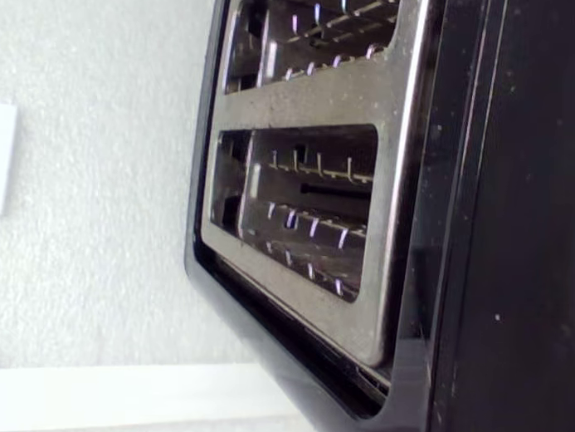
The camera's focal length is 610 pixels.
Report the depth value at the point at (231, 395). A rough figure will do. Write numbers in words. Forty-one centimetres.
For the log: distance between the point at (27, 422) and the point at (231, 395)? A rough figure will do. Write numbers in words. Twelve centimetres.
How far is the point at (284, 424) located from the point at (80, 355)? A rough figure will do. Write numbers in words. Fourteen centimetres.
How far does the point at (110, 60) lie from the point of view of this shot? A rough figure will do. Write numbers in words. Forty-four centimetres.
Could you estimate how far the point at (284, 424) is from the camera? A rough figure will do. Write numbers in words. Forty-two centimetres.
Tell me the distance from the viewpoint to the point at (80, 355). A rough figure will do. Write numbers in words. Thirty-nine centimetres.
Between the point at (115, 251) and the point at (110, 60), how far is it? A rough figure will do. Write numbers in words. Thirteen centimetres.
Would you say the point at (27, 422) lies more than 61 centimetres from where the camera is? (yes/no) No.
